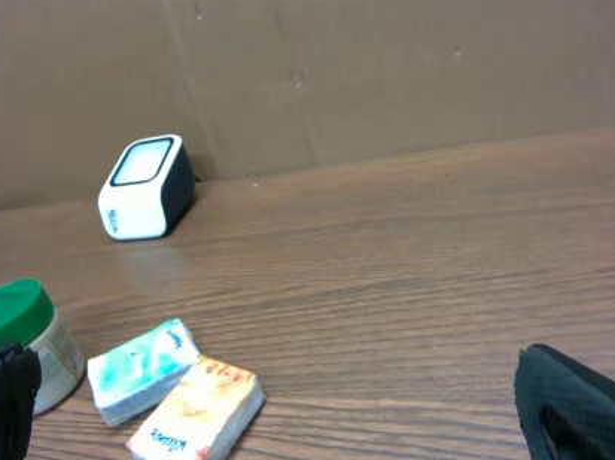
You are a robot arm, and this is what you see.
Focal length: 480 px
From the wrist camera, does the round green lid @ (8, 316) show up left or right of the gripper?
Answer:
left
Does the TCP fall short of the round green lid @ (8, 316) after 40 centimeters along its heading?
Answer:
no
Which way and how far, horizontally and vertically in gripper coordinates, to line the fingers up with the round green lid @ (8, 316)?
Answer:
left: 20.0 centimeters / down: 15.3 centimeters
